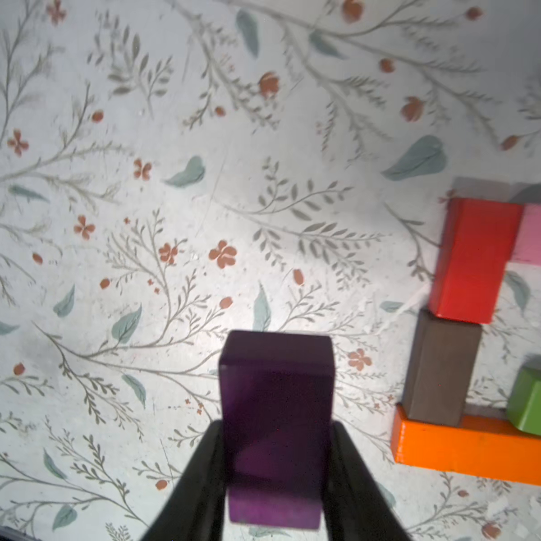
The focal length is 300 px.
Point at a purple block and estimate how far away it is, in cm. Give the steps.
Position in the image: (276, 369)
Opposite edges: (223, 426), (329, 433)
Size in pixels = sqrt((329 - 223)^2 + (433 - 426)^2) = 106 px
Actual size: about 2.7 cm
Depth = focal length * actual size / size in pixels = 300 * 2.7 / 106 = 7.6 cm
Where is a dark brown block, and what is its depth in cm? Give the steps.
Position in the image: (444, 341)
Opposite edges: (429, 423), (450, 320)
Size in pixels = sqrt((450 - 429)^2 + (423 - 320)^2) = 105 px
Actual size: about 6.0 cm
Depth = focal length * actual size / size in pixels = 300 * 6.0 / 105 = 17.1 cm
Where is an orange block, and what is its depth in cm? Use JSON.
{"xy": [483, 447], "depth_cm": 17.9}
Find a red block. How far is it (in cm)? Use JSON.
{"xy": [480, 228], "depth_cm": 15.5}
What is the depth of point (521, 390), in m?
0.177
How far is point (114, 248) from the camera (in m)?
0.196
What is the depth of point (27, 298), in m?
0.210
